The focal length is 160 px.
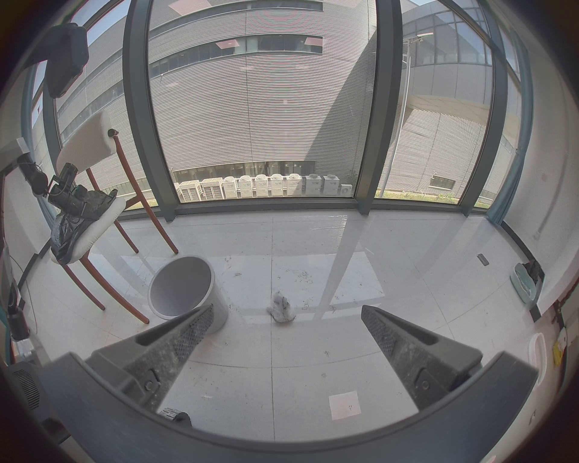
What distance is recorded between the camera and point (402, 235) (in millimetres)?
915

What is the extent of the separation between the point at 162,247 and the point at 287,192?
3.020ft

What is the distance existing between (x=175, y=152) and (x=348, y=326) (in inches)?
54.32

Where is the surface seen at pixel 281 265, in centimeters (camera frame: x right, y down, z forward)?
(-3.5, 16.5, 74.6)

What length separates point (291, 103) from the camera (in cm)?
74.6

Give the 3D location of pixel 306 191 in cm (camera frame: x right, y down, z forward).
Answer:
(12.8, -29.2, 112.0)

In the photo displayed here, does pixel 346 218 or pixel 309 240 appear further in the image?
pixel 346 218

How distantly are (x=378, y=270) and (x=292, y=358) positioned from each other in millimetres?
573

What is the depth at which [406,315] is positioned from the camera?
523mm

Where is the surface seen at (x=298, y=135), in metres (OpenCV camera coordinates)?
(0.061, -0.593, 0.872)

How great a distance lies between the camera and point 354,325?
51.9 centimetres

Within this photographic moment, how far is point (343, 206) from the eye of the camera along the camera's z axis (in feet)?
3.699

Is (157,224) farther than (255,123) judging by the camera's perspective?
No

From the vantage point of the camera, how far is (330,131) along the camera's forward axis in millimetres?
861

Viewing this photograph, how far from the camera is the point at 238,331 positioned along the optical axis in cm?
50.6

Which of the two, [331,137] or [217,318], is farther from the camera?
[331,137]

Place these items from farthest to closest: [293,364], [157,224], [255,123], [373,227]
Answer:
1. [373,227]
2. [255,123]
3. [157,224]
4. [293,364]

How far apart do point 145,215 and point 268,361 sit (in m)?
1.440

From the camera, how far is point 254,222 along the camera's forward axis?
0.996 m

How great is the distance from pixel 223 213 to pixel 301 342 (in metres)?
0.941

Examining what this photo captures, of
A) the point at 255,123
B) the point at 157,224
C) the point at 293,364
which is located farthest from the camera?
the point at 255,123

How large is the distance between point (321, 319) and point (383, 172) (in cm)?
110.3

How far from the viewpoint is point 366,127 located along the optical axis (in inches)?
33.22
